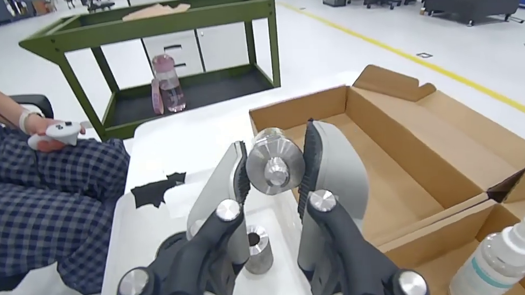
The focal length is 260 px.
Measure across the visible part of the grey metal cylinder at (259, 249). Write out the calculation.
Real size ≈ 6.1 cm
Edge pixels: (258, 274), (260, 226)
Size in pixels = √((260 - 258)² + (274 - 226)²) = 48 px
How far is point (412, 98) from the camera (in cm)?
59.2
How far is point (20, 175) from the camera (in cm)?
56.8
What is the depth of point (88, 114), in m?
0.794
